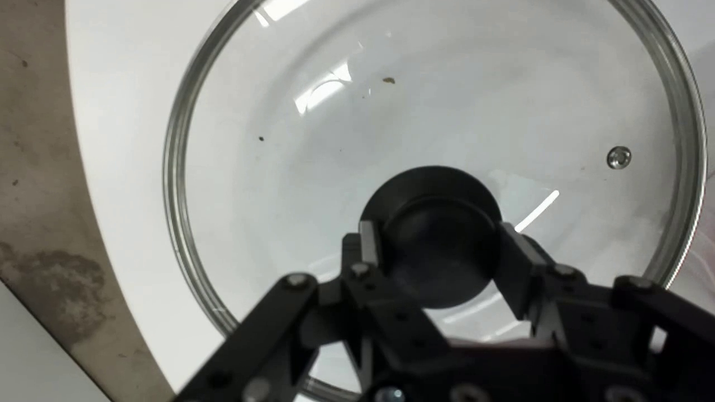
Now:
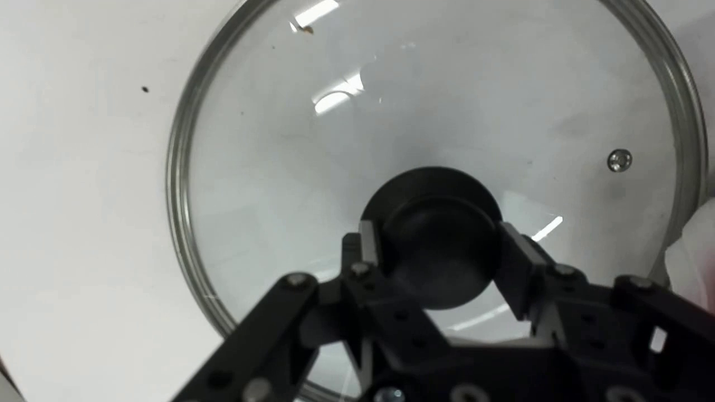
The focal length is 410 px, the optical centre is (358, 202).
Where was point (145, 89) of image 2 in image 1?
[262, 137]
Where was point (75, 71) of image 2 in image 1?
[207, 129]
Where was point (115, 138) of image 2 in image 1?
[239, 178]
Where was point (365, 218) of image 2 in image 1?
on the gripper
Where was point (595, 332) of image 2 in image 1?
on the gripper
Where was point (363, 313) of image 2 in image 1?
on the gripper
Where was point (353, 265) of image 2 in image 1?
on the gripper
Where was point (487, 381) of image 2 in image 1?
on the gripper
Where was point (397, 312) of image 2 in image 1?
on the gripper
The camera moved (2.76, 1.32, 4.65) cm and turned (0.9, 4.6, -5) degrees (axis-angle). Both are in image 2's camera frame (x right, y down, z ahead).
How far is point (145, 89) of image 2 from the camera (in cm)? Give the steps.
In image 1: (262, 137)
Lens distortion: small
Without the rotation = (262, 137) rotated by (-0.9, -4.6, 5) degrees = (233, 133)
Parallax in x = 233 − 145 = 88 px
Pixels from centre = 233 − 358 = -125 px
Depth = (focal length × move right − pixels from centre × move ahead) ÷ parallax = (410 × 2.76 − (-125) × 4.65) ÷ 88 = (1131.6 − (-581.25)) ÷ 88 = 1712.85 ÷ 88 = 19.5 cm
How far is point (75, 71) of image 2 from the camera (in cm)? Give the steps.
In image 1: (207, 129)
Lens distortion: small
Without the rotation = (207, 129) rotated by (-0.9, -4.6, 5) degrees = (176, 119)
Parallax in x = 176 − 75 = 101 px
Pixels from centre = 176 − 358 = -182 px
Depth = (focal length × move right − pixels from centre × move ahead) ÷ parallax = (410 × 2.76 − (-182) × 4.65) ÷ 101 = (1131.6 − (-846.3)) ÷ 101 = 1977.9 ÷ 101 = 19.6 cm
